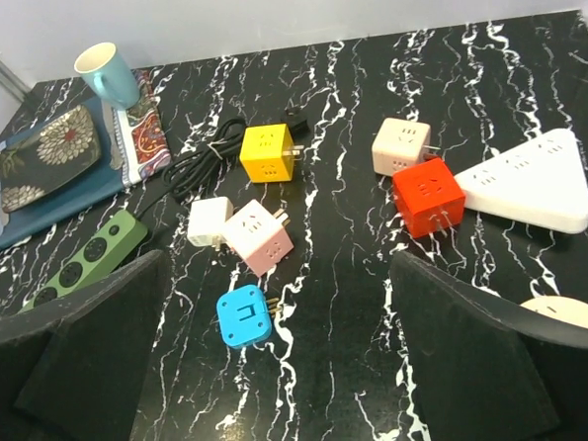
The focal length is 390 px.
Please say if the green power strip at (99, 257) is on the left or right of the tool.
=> left
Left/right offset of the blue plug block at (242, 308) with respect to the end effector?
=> 4.4 cm to the left
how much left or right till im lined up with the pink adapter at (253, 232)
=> 3.1 cm to the left
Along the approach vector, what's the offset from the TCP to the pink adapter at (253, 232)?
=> 18.8 cm
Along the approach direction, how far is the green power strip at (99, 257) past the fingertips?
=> 20.3 cm
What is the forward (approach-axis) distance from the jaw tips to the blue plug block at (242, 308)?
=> 12.1 cm
